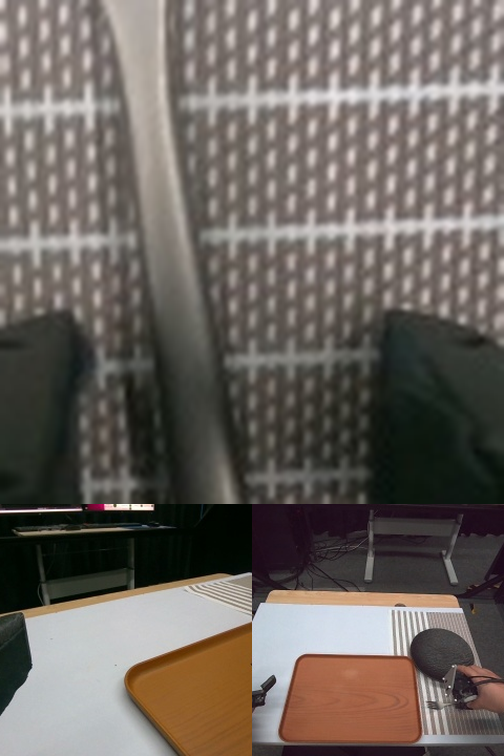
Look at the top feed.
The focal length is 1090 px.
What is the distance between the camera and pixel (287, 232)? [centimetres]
10.8 centimeters.
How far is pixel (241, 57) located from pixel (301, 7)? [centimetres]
0.7 centimeters.
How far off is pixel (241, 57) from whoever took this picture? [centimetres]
10.3 centimeters.
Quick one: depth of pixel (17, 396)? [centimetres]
7.8 centimeters.
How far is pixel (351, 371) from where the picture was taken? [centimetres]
11.2 centimeters.
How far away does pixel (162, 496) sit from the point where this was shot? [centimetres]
11.3 centimeters.
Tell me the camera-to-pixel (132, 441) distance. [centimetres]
11.1 centimeters.
